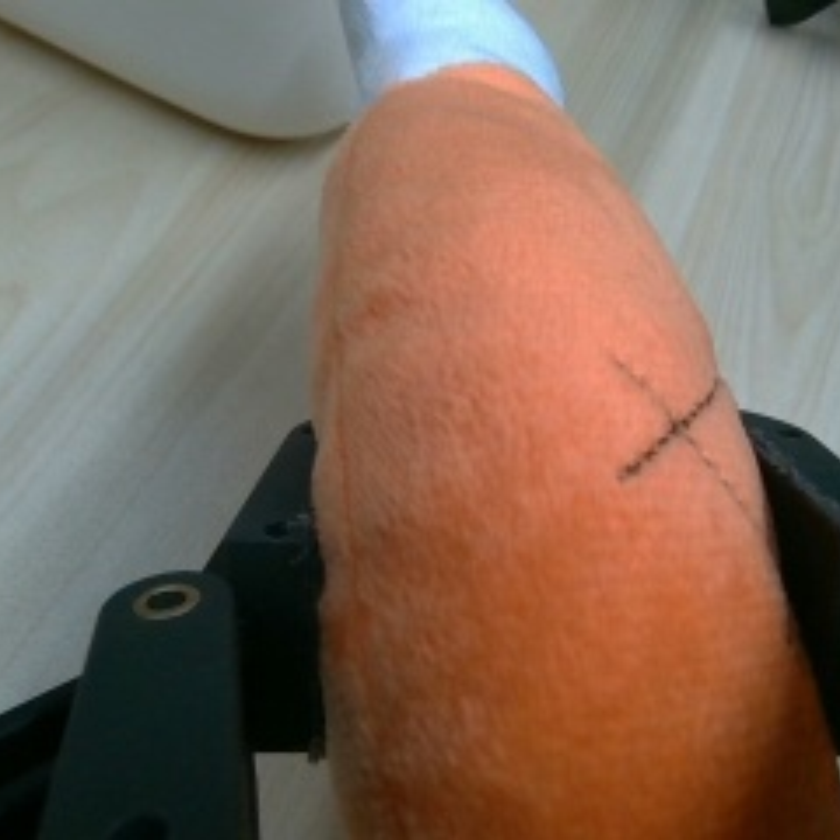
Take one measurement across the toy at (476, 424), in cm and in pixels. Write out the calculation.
Actual span ≈ 4.6 cm
Endpoints: (316, 431), (735, 414)
Span in pixels = √((735 − 316)² + (431 − 414)²) = 419 px
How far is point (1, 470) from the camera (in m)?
0.143
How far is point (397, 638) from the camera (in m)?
0.068
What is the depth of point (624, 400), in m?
0.074
